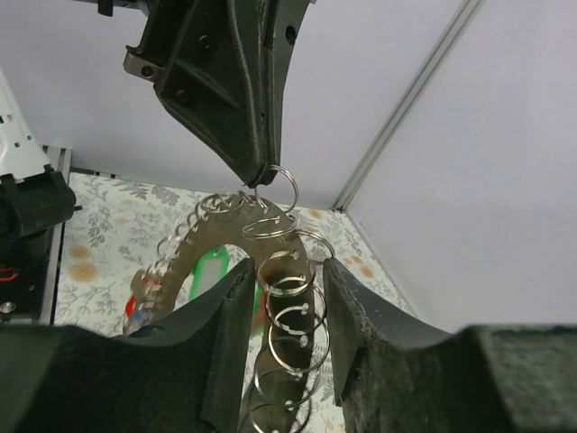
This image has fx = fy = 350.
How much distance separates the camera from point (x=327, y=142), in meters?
0.938

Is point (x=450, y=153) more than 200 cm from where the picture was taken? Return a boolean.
false

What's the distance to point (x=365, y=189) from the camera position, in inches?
40.9

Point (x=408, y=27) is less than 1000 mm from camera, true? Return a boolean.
true

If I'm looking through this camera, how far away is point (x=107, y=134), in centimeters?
72.9

